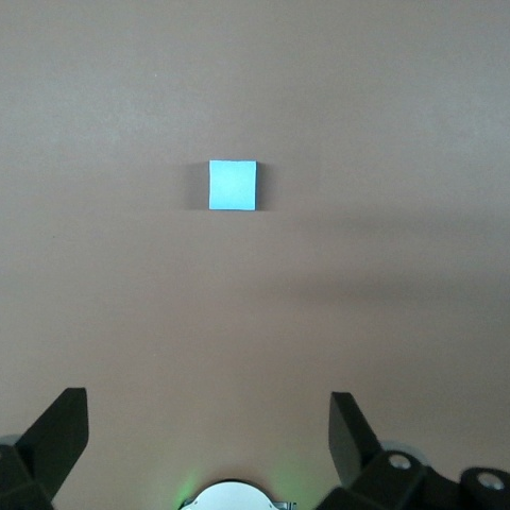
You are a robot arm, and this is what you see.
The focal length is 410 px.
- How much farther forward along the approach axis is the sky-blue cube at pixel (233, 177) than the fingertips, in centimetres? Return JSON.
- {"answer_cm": 36.7}
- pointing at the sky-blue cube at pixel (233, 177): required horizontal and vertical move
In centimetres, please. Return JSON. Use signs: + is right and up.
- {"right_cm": 0.7, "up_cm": 13.3}
